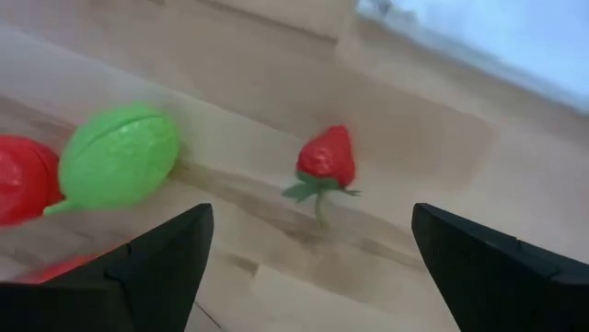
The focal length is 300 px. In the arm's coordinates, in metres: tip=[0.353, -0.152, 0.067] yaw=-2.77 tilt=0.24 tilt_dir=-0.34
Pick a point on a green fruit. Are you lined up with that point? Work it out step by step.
Green fruit: pixel (116, 158)
Where the gripper would land: (329, 186)
Error right in the image ≈ -0.104 m
Error up in the image ≈ 0.014 m
Image right, in the arm's axes = (cos(yaw), sin(yaw)) = (cos(-2.77), sin(-2.77)) = (-0.932, -0.363)
Image up, in the arm's axes = (-sin(yaw), cos(yaw)) = (0.363, -0.932)
Move = error right * image right + error up * image up = -0.104 * (-0.932, -0.363) + 0.014 * (0.363, -0.932) = (0.102, 0.025) m
New position = tip + move = (0.353, -0.152) + (0.102, 0.025) = (0.455, -0.127) m
Length of the move = sqrt(0.102^2 + 0.025^2) = 0.105 m
Lined up (within 0.02 m)? 0.105 >= 0.02, so no
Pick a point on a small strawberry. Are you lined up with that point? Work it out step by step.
Small strawberry: pixel (324, 159)
Where the gripper would land: (329, 186)
Error right in the image ≈ -0.002 m
Error up in the image ≈ 0.014 m
Image right, in the arm's axes = (cos(yaw), sin(yaw)) = (cos(-2.77), sin(-2.77)) = (-0.932, -0.363)
Image up, in the arm's axes = (-sin(yaw), cos(yaw)) = (0.363, -0.932)
Move = error right * image right + error up * image up = -0.002 * (-0.932, -0.363) + 0.014 * (0.363, -0.932) = (0.007, -0.012) m
New position = tip + move = (0.353, -0.152) + (0.007, -0.012) = (0.360, -0.164) m
Length of the move = sqrt(0.007^2 + (-0.012)^2) = 0.014 m
Lined up (within 0.02 m)? 0.014 < 0.02, so yes
